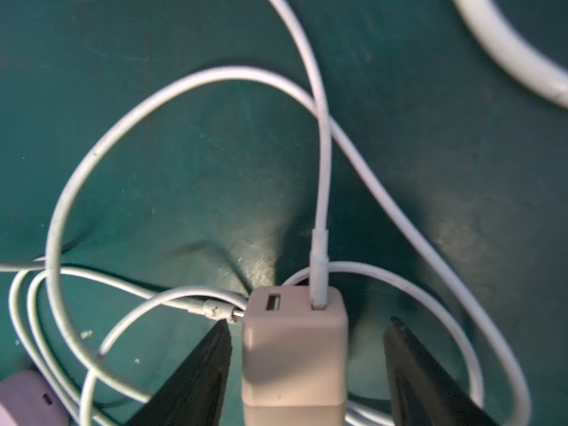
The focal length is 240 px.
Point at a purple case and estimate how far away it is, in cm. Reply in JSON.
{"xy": [17, 402], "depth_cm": 16.9}
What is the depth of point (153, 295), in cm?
13.8
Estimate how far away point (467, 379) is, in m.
0.106
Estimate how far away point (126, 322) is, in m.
0.126
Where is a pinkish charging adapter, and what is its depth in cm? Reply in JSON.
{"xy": [294, 350], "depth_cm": 8.4}
